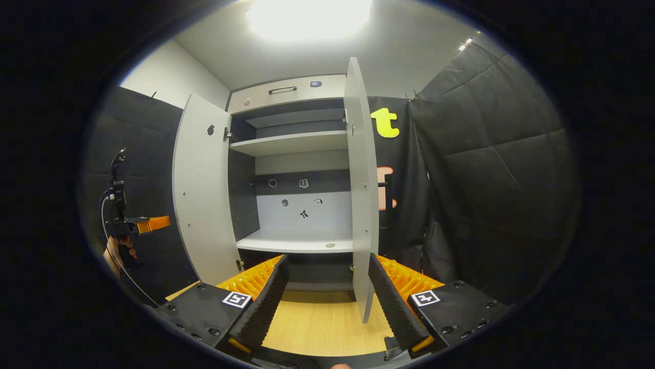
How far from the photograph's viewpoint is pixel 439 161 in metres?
0.793

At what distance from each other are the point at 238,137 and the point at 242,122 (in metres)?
0.081

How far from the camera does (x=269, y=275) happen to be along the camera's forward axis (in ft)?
0.334

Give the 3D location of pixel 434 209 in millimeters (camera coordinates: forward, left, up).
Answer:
(920, -697, -156)

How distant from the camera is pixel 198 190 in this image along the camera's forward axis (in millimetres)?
416

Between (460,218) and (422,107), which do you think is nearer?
(460,218)

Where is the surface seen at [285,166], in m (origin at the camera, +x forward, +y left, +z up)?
(0.768, 0.206, 0.121)

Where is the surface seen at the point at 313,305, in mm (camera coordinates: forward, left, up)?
(541, 65, -570)

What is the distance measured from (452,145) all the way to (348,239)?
74.6cm

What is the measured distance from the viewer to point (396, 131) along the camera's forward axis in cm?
103.6

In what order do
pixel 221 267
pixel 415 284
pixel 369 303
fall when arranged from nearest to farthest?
pixel 415 284 → pixel 369 303 → pixel 221 267

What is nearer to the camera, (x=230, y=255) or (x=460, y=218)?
(x=230, y=255)

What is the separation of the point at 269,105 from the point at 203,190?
1.280 ft

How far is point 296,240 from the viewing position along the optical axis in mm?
642

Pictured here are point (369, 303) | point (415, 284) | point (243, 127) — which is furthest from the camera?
point (243, 127)

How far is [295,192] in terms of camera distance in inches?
30.29

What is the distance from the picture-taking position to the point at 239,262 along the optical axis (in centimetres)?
52.6

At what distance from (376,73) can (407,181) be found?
107.2 cm

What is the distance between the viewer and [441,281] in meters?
0.675

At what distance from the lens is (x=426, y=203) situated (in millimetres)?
961

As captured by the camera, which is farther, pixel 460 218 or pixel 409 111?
pixel 409 111

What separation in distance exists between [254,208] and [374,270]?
2.434 feet

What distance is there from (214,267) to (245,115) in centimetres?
66.5
